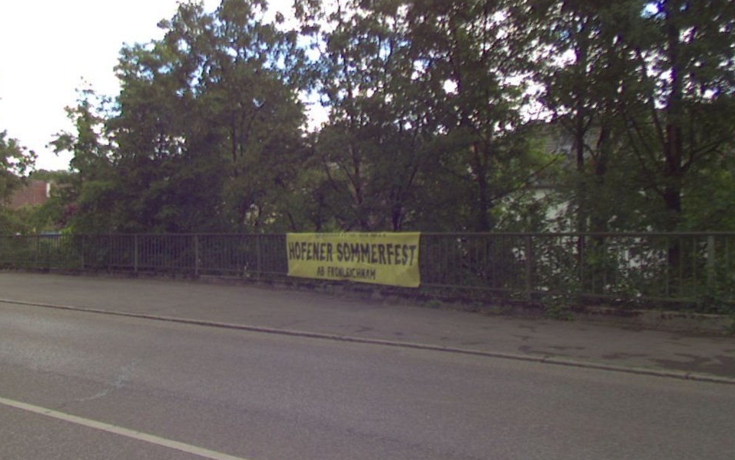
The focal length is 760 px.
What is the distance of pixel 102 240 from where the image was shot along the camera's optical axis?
21.0 meters

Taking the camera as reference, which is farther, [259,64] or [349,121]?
[259,64]

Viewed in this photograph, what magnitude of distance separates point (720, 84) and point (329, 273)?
24.6ft

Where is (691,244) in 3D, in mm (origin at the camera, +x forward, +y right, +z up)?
(11669, 4415, -180)

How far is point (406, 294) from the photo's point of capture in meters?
13.7

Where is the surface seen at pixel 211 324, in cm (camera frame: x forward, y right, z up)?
(1097, -229, -134)

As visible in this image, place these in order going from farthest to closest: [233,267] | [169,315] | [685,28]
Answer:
[233,267]
[169,315]
[685,28]

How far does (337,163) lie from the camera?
17.6 meters

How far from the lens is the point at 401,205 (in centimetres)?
1785

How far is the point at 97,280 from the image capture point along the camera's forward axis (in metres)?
20.7

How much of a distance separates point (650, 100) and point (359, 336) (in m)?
5.33

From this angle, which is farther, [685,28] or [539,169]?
[539,169]

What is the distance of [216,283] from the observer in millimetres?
18067

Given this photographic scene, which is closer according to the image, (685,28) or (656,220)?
(685,28)

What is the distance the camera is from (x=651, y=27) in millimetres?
10464

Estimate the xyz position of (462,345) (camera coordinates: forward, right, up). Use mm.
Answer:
(9184, 1052, -1295)

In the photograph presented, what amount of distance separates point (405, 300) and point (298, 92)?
8395mm

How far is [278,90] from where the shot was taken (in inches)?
769

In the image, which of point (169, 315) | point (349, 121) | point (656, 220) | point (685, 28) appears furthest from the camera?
point (349, 121)

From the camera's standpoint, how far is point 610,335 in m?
10.2

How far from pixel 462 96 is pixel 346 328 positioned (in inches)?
365

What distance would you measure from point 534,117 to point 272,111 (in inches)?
242

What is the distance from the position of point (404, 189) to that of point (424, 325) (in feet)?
28.6
